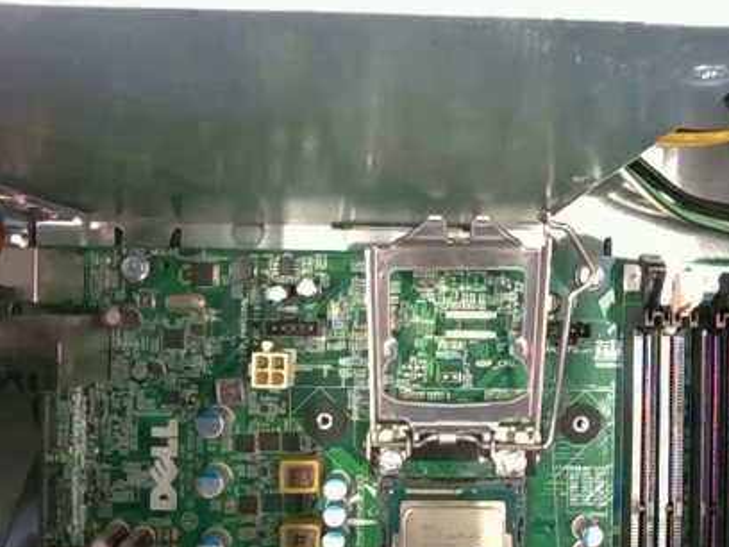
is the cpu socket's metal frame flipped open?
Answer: Yes, it's open
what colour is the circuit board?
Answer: The circuit board is green.
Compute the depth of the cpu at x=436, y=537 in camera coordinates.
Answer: 7.8in.
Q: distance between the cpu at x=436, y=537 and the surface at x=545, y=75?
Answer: 5.9in.
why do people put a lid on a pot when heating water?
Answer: A lid traps heat and steam, so the water boils sooner.
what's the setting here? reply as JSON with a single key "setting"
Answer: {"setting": "inside an open computer case"}
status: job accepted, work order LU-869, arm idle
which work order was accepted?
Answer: LU-869
